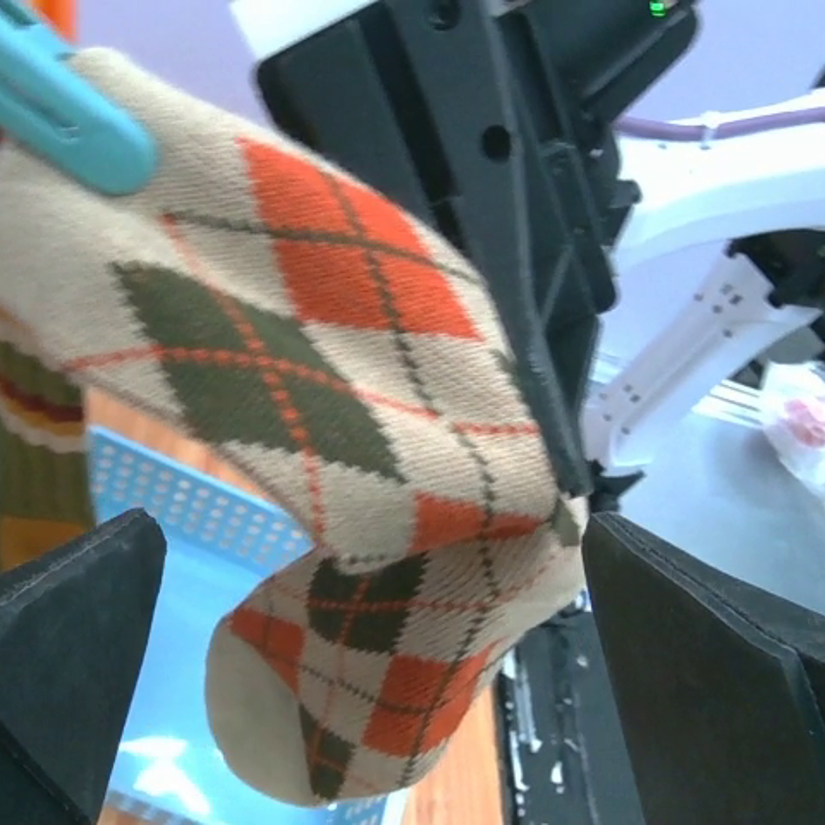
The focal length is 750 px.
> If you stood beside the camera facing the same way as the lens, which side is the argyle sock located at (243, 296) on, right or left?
left
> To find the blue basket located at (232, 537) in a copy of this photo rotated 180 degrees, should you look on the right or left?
right
